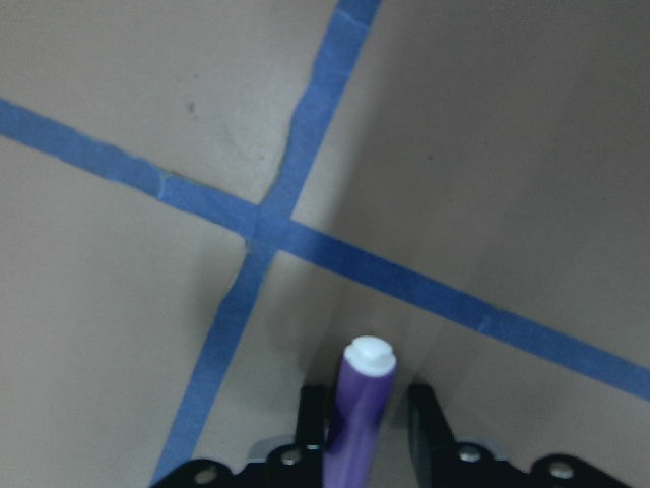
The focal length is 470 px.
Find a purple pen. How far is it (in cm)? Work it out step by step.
Pixel: (369, 363)
Endpoints: (334, 409), (380, 418)
Size in the image = sqrt((380 - 334)^2 + (418 - 409)^2) = 47 px
Real size: about 1.4 cm
Distance = focal length * real size / size in the image = 470 * 1.4 / 47 = 14.0 cm
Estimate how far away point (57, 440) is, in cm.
16.2
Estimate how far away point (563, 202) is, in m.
0.13
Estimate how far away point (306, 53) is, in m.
0.12
